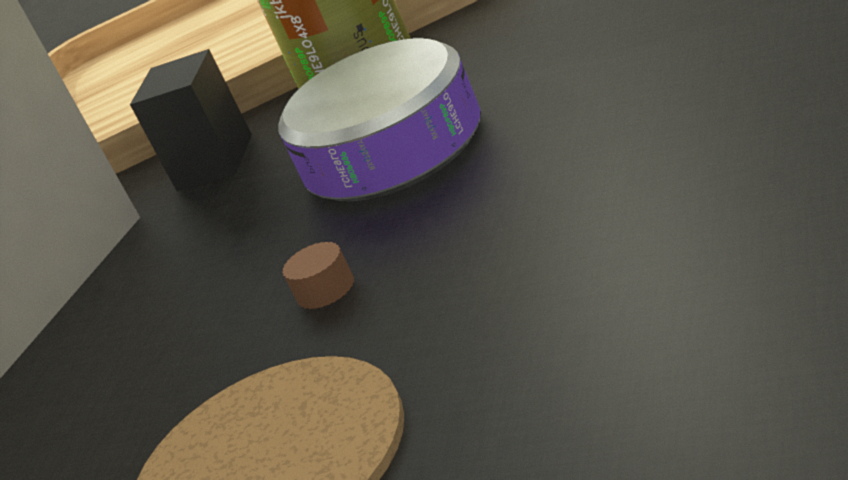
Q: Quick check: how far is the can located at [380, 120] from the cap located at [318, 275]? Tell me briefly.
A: Somewhere around 0.080 m.
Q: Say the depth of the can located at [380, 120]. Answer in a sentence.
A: It's about 0.573 m away.
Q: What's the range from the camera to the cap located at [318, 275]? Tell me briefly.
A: Roughly 0.528 m from the viewpoint.
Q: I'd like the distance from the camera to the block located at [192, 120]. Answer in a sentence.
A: It's 0.655 m away.
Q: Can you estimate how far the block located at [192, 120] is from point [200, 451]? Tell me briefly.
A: Looks like 0.222 m.
